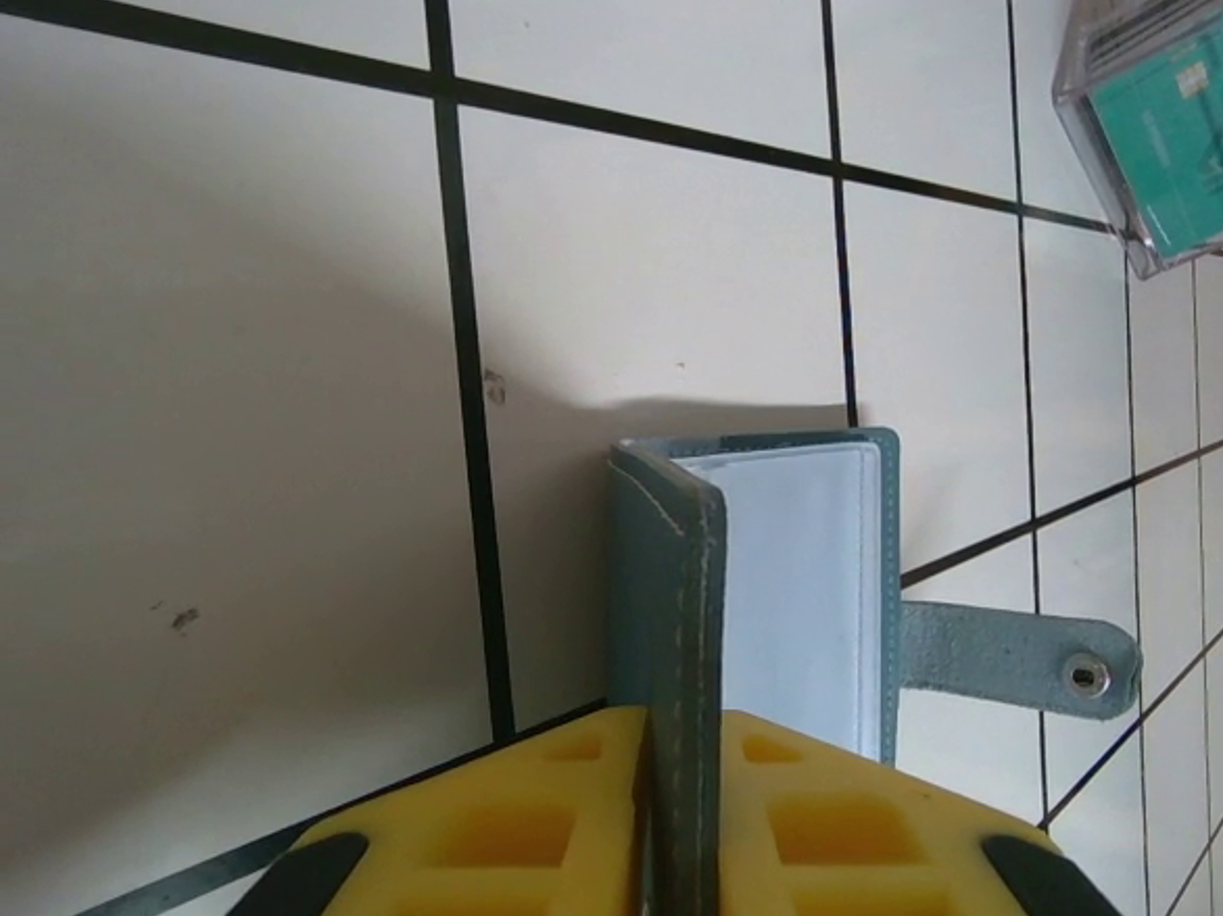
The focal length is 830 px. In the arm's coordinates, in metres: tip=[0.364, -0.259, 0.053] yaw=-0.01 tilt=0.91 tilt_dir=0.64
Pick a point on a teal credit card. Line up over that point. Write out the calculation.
Teal credit card: pixel (1203, 117)
Spot straight below the gripper: (473, 683)
Gap right in the picture ≈ 0.256 m
Gap up in the picture ≈ 0.154 m
Picture right, in the arm's axes = (cos(yaw), sin(yaw)) = (cos(-0.01), sin(-0.01)) = (1.000, -0.010)
Picture up, in the arm's axes = (-sin(yaw), cos(yaw)) = (0.010, 1.000)
Move = gap right · picture right + gap up · picture up = 0.256 · (1.000, -0.010) + 0.154 · (0.010, 1.000) = (0.258, 0.151) m
New position = tip + move = (0.364, -0.259) + (0.258, 0.151) = (0.622, -0.108) m
Length of the move = √(0.258² + 0.151²) = 0.299 m
Lined up before moving (within 0.02 m)? 0.299 ≥ 0.02, so no
